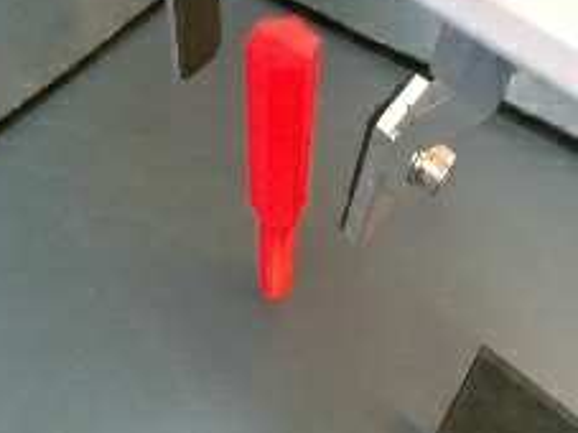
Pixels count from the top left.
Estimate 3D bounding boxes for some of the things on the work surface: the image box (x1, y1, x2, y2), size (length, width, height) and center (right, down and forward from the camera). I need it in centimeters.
- red plastic peg: [247, 18, 321, 298], [2.1, 1.6, 10.0], [-0.5, -0.7, 15.5] cm

